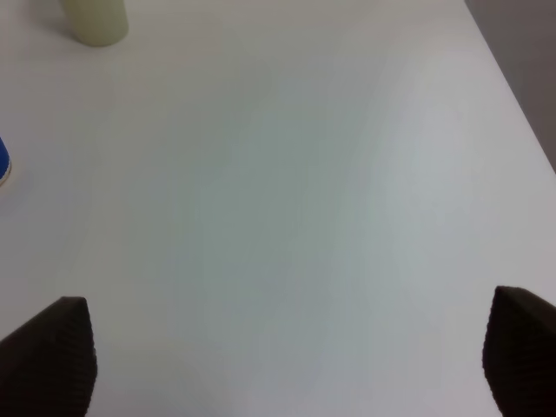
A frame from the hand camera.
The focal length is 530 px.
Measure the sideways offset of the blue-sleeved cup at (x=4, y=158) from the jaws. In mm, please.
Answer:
Left 198 mm
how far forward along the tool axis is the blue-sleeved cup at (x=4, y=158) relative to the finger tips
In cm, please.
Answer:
28.7 cm
